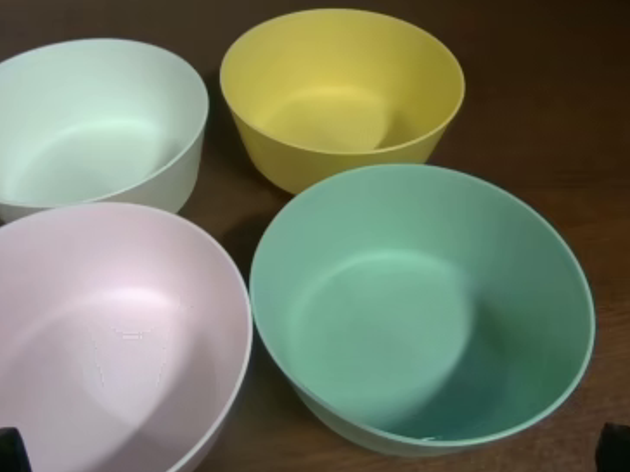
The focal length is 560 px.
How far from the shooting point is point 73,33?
1.270 feet

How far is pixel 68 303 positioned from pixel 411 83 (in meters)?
0.212

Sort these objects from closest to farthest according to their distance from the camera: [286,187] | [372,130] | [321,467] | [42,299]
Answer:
[321,467], [42,299], [286,187], [372,130]

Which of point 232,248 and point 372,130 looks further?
point 372,130

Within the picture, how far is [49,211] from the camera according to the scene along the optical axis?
0.699 ft

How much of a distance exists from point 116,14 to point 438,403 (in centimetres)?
34.8

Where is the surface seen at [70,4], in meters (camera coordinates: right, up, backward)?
(-0.181, 0.171, -0.413)

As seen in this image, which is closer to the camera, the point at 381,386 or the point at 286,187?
the point at 381,386

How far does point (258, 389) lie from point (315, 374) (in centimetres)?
2.4

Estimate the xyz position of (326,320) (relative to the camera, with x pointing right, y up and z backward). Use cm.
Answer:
(0.5, -3.6, -24.0)

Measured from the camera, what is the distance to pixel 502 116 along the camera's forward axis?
0.340m

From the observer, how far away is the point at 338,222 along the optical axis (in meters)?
0.245

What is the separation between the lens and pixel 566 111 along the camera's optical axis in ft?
1.132

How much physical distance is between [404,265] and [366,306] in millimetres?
29

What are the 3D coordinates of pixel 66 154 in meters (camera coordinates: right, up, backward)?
(-0.134, 0.044, -0.301)

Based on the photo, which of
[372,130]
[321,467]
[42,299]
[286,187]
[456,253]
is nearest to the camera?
[321,467]

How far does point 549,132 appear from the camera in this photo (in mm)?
331

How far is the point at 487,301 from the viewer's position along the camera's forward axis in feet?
0.806

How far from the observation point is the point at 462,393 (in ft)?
0.727

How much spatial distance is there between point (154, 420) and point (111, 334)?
0.141ft

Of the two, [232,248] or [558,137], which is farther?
[558,137]

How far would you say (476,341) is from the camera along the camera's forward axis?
23.7cm

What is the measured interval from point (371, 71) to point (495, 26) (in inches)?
5.11
